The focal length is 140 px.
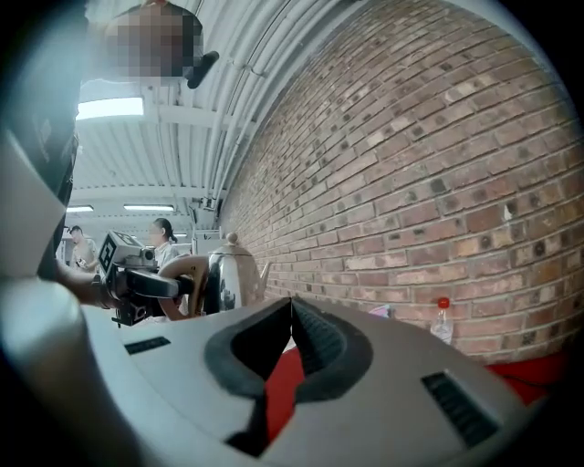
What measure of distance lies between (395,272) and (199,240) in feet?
6.17

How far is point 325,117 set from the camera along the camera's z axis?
0.55 meters

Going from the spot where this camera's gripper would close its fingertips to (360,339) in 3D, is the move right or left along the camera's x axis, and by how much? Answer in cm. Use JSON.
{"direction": "right", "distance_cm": 3.7}

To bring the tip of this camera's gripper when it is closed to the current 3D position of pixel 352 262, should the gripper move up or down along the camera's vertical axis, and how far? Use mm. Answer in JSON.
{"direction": "down", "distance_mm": 62}

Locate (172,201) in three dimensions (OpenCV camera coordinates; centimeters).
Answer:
(-289.3, -74.8, 267.5)

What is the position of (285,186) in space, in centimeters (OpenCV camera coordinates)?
(-4.3, -29.0, 85.1)

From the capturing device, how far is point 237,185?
1.85m

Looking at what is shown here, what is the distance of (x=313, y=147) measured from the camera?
24.95 inches

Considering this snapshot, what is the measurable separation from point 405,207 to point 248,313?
465mm

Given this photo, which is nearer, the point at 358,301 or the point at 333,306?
the point at 333,306

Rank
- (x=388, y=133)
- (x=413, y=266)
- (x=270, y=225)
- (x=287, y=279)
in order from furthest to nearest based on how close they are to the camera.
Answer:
1. (x=270, y=225)
2. (x=287, y=279)
3. (x=388, y=133)
4. (x=413, y=266)

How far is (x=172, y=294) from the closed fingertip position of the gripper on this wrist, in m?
0.17

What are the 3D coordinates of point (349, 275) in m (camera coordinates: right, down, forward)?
(0.223, 0.168, 0.505)

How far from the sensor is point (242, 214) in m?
1.65

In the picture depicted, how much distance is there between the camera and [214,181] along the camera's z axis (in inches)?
84.00

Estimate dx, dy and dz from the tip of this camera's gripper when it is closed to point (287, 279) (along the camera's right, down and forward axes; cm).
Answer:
(-1.9, 25.3, 75.2)

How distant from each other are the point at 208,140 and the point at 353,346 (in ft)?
7.74

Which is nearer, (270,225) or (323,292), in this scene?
(323,292)

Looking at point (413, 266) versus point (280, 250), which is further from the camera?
point (280, 250)

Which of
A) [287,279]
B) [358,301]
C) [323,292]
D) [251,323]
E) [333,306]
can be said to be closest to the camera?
[251,323]

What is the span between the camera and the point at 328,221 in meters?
0.58

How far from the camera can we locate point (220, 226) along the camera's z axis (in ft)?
10.23

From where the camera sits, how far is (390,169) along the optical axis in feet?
1.19

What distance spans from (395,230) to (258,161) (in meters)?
1.26

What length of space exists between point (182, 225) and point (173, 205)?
758 millimetres

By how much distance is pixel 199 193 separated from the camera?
266.4cm

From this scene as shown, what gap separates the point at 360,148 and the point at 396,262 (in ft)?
1.36
